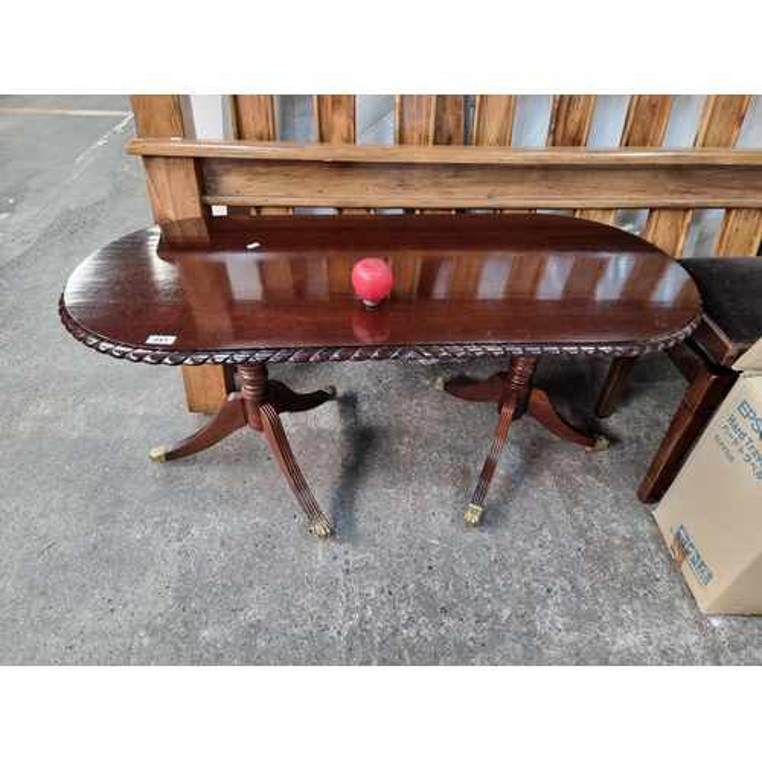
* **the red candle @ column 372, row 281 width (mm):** 72
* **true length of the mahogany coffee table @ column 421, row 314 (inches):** 46.7
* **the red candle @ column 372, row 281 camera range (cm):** 121.8
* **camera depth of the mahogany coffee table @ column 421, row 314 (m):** 1.252
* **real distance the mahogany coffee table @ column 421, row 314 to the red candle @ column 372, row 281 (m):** 0.107
